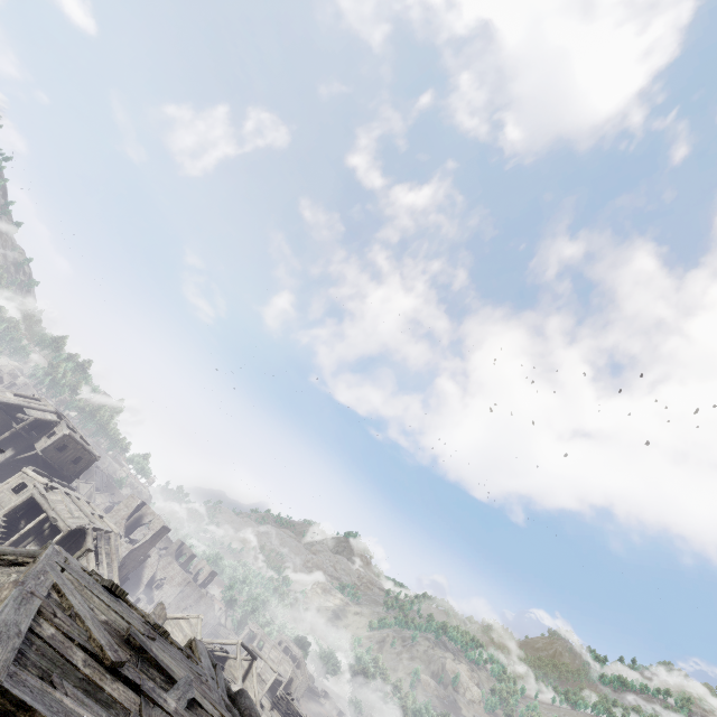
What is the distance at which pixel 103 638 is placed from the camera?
5.65 m

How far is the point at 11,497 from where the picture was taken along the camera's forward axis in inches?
1144

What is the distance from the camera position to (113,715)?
477cm

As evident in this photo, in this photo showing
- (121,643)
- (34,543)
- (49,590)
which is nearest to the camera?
(49,590)

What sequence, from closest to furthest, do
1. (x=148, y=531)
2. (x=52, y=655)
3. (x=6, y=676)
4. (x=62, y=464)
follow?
(x=6, y=676)
(x=52, y=655)
(x=62, y=464)
(x=148, y=531)

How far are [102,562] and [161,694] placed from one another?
3485 cm

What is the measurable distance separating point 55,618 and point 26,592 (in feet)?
1.91

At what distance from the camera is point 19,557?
6961 millimetres

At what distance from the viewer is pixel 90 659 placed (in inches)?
207

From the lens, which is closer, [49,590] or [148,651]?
[49,590]

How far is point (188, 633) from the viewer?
31188 mm

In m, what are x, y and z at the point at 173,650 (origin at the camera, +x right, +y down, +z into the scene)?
(-4.16, 6.55, 8.05)

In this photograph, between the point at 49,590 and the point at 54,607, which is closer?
the point at 54,607

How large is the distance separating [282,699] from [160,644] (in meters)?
56.7

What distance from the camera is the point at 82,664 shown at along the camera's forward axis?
16.5 ft

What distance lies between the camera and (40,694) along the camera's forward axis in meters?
3.86

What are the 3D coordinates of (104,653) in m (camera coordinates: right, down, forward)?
(-3.81, 4.43, 5.38)

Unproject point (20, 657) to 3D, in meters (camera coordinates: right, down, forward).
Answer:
(-4.08, 3.61, 4.33)

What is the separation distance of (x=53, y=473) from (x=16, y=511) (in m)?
8.94

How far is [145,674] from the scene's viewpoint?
6.11m

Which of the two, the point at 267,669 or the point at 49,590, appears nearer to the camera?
the point at 49,590

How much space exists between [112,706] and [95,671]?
21.6 inches

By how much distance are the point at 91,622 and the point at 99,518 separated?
3784 centimetres
